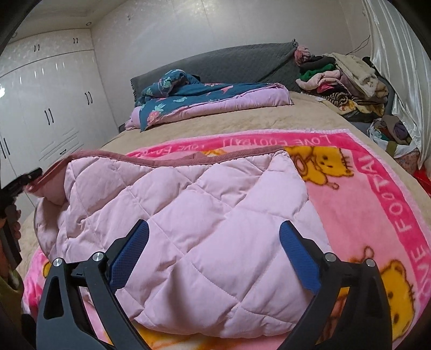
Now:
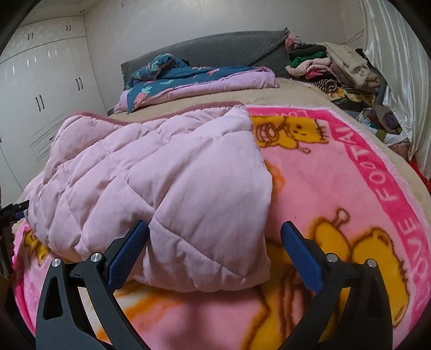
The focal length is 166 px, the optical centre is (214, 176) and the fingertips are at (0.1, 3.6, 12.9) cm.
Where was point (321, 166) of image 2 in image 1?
[349, 204]
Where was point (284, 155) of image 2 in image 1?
[316, 193]
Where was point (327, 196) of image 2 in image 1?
[357, 237]
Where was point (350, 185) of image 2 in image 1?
[374, 221]
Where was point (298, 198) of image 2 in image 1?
[333, 241]
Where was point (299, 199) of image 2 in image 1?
[334, 242]
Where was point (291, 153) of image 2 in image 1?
[322, 191]
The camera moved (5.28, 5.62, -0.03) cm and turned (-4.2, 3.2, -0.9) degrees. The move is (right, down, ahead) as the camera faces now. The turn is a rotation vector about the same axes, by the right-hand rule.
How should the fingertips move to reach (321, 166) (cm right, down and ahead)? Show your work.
Match in image 1: (349, 204)
Lens distortion: too large to triangulate
Estimated depth ≈ 25.0 cm
Right of the camera ≈ 19.0 cm
Down from the camera ≈ -1.7 cm
Offset = (right, down, depth) - fingertips = (19.0, -1.7, 25.0) - (0.1, 3.6, 12.9) = (18.9, -5.3, 12.1) cm
Between the fingers? no
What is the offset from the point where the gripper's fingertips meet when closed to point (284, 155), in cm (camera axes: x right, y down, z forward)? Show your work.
Match in image 1: (316, 193)
Lens distortion: too large to triangulate
Estimated depth ≈ 30.1 cm
Right of the camera ≈ 13.6 cm
Down from the camera ≈ -4.2 cm
Offset = (right, down, depth) - fingertips = (13.6, -4.2, 30.1) - (0.1, 3.6, 12.9) = (13.5, -7.8, 17.2) cm
Between the fingers? no
